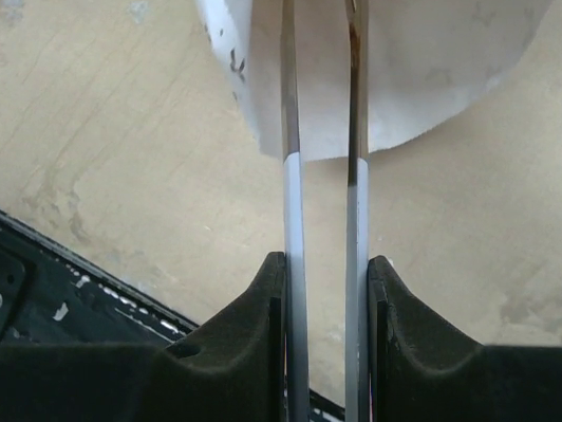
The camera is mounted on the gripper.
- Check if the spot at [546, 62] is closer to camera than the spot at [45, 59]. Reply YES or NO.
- YES
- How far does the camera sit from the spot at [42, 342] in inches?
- Estimated at 13.9in.
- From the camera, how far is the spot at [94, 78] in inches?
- Close to 13.9in.
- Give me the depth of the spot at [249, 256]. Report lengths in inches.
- 12.3in, roughly.
